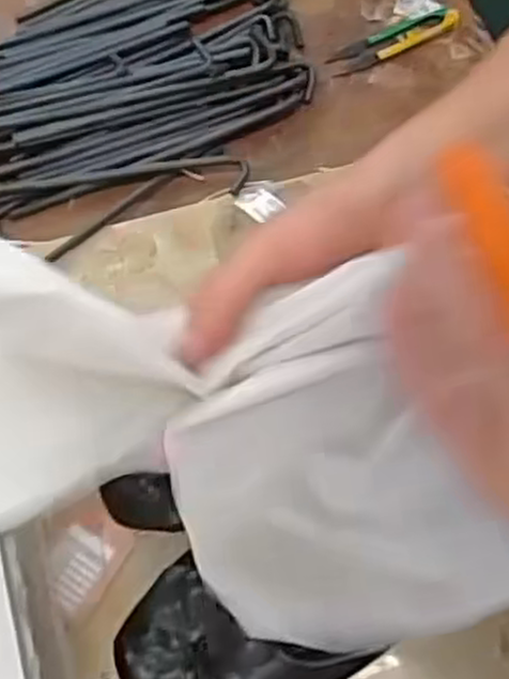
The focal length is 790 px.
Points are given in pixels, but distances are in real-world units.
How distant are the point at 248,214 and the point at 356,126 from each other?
0.102 meters

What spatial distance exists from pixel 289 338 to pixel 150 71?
12.48 inches

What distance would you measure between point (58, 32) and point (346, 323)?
40.2 centimetres

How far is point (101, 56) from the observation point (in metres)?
0.555

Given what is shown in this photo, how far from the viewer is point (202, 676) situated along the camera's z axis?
0.390m

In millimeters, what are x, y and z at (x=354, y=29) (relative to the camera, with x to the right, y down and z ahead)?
(74, -230, 554)

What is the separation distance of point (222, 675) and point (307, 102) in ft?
1.143

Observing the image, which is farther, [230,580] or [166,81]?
[166,81]

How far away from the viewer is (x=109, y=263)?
1.646 feet

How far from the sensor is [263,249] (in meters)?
0.321

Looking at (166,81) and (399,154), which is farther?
(166,81)

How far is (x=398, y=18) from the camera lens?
1.810 ft

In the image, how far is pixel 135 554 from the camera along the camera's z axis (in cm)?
45.1

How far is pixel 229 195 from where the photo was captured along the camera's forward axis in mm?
512

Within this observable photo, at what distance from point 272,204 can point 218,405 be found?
24.0 centimetres

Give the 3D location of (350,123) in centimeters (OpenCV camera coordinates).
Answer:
(6.6, -15.1, 53.2)

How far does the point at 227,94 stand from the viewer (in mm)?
527

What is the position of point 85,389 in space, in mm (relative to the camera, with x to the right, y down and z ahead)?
(-63, 16, 317)

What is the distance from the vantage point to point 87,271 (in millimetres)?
500

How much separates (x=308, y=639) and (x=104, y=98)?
1.199 ft
